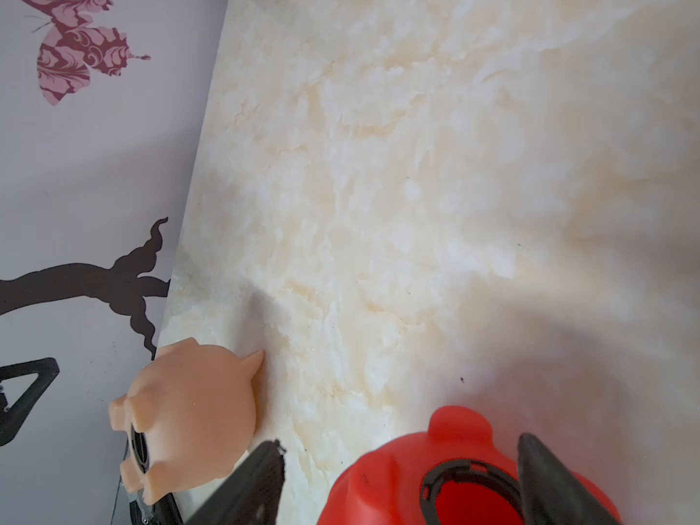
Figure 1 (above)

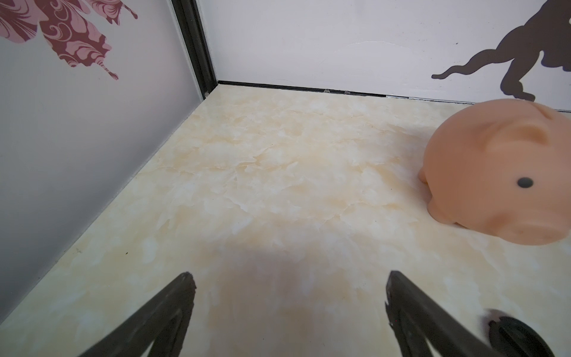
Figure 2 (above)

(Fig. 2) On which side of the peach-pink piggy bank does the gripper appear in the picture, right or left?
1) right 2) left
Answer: 2
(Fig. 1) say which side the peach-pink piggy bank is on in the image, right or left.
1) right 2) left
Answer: 2
